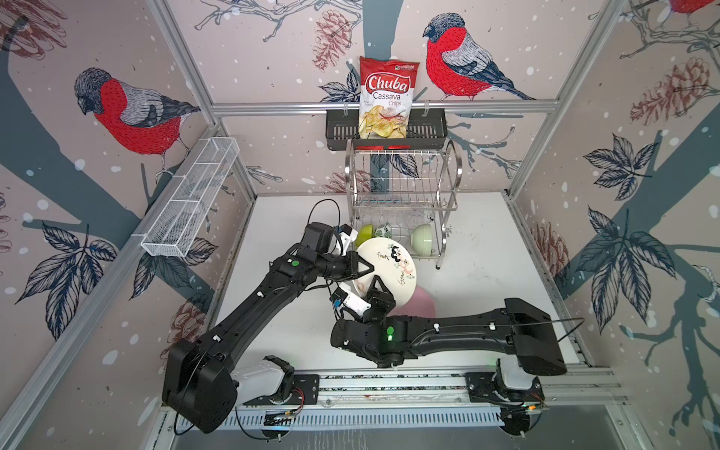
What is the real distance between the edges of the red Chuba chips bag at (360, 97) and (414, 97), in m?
0.17
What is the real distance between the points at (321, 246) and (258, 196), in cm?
77.2
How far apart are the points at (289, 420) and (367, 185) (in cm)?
89.2
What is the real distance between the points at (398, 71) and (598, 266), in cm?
83.3
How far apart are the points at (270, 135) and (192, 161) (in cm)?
31.5
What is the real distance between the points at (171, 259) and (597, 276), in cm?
125.1
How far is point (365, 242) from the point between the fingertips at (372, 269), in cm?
7.8
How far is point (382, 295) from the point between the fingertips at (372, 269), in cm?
10.8
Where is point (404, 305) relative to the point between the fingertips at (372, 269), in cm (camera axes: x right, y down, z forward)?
8.6, 9.3, -2.4
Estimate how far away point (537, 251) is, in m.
1.09
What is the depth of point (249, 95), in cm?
92.6
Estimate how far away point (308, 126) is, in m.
1.03
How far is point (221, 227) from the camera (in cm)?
104.4
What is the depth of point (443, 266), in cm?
99.6
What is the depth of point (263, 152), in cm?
112.1
